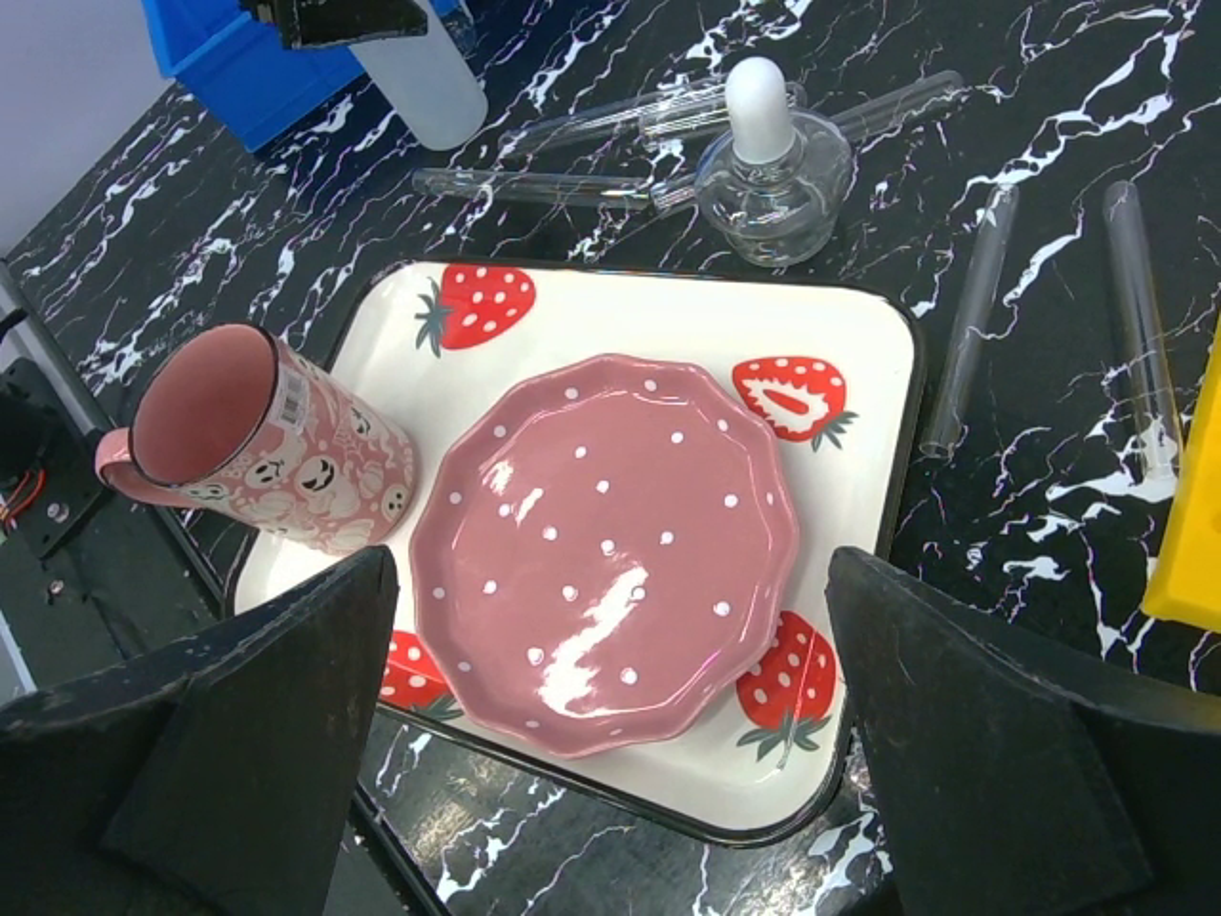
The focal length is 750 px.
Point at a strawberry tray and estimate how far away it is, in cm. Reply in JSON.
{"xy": [443, 334], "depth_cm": 46.8}
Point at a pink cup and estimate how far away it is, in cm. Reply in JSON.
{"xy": [243, 430], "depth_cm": 32.7}
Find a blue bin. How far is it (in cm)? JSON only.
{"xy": [260, 86], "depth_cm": 57.1}
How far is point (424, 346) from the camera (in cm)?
46.9
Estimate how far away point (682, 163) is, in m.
0.460
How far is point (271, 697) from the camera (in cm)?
9.5
